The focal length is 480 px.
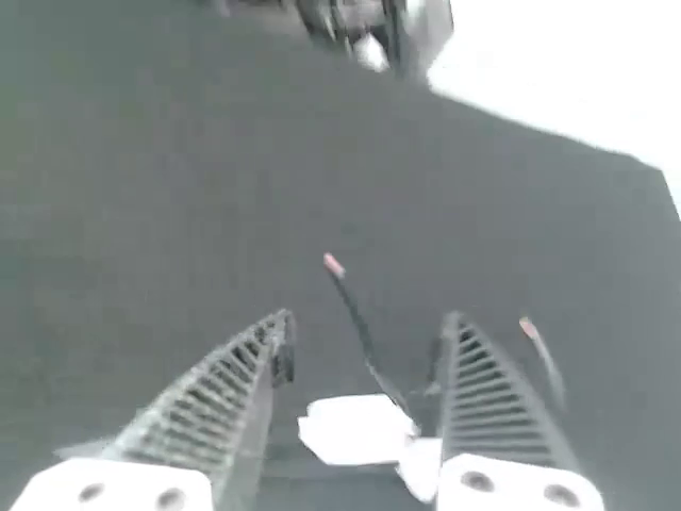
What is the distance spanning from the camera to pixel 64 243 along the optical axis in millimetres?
285

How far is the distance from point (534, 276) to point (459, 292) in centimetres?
7.5

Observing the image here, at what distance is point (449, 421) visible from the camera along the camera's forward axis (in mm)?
87

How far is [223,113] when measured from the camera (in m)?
0.35

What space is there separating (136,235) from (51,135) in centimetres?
8.8

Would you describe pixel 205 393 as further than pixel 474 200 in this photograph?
No

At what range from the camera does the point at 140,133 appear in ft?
1.08

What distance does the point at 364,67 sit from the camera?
0.42m

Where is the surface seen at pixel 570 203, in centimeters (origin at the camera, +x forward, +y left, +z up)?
(42.6, -20.8, 3.9)

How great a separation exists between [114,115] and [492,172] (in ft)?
0.96

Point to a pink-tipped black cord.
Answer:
(351, 309)

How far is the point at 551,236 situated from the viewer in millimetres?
405

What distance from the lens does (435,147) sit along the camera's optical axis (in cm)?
40.2

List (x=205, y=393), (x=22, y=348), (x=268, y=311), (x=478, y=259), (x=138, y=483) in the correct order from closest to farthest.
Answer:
(x=138, y=483) → (x=205, y=393) → (x=22, y=348) → (x=268, y=311) → (x=478, y=259)

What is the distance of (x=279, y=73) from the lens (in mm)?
386

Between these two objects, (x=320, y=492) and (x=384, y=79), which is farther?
(x=384, y=79)

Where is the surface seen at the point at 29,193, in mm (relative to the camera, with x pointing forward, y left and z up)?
(290, 183, 33)

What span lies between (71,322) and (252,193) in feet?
0.45
